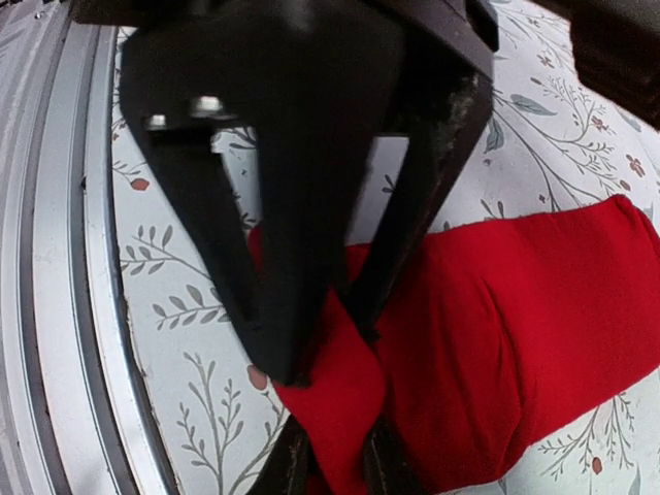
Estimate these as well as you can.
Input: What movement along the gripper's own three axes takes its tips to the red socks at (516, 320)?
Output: right: 6.0 cm; up: 2.0 cm; forward: 2.2 cm
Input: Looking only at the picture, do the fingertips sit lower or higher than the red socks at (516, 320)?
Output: lower
